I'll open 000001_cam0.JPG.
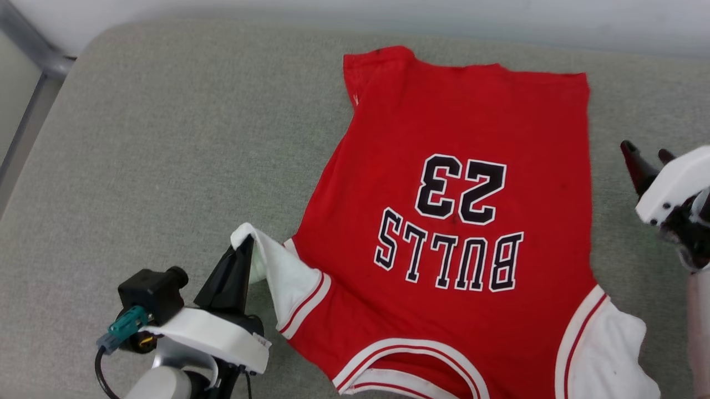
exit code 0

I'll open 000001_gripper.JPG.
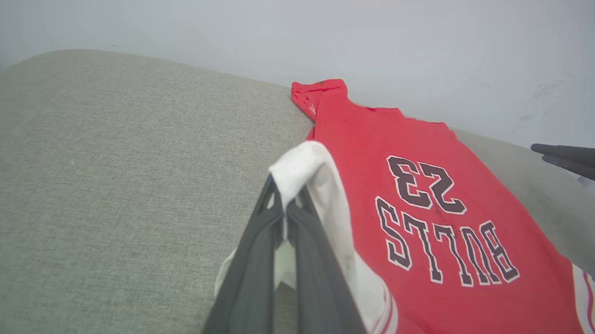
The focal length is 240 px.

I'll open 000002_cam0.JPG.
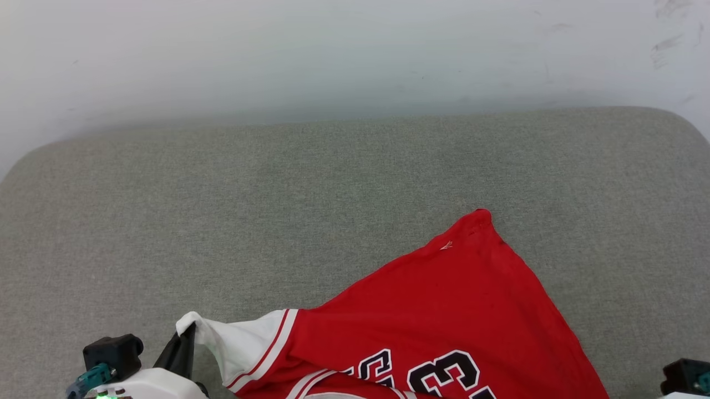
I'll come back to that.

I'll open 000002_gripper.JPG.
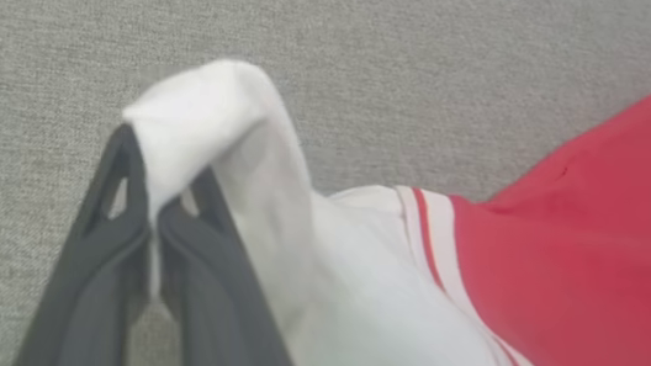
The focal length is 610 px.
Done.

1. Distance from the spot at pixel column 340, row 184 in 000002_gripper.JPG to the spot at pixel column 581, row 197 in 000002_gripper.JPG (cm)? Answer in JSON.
{"answer_cm": 9.2}
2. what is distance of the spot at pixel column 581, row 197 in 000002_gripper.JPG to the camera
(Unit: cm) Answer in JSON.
{"answer_cm": 24.7}
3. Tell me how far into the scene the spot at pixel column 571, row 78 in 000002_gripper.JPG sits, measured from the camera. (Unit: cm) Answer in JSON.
{"answer_cm": 29.5}
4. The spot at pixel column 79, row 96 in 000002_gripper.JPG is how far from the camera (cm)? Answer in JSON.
{"answer_cm": 18.8}
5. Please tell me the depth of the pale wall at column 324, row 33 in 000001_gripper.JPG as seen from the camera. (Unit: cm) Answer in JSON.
{"answer_cm": 50.3}
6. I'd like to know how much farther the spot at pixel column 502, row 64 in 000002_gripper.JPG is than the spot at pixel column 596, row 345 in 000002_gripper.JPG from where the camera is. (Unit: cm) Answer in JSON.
{"answer_cm": 7.8}
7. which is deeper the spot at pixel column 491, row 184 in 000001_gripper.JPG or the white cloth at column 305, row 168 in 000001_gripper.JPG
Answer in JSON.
{"answer": "spot at pixel column 491, row 184 in 000001_gripper.JPG"}
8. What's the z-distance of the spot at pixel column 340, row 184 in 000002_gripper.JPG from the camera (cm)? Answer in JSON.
{"answer_cm": 21.4}
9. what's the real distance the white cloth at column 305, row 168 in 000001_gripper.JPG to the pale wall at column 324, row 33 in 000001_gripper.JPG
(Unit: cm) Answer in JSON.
{"answer_cm": 51.5}
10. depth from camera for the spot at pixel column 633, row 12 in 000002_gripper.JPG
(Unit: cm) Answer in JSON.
{"answer_cm": 35.0}
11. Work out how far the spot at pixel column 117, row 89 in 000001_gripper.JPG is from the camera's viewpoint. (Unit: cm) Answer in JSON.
{"answer_cm": 28.2}
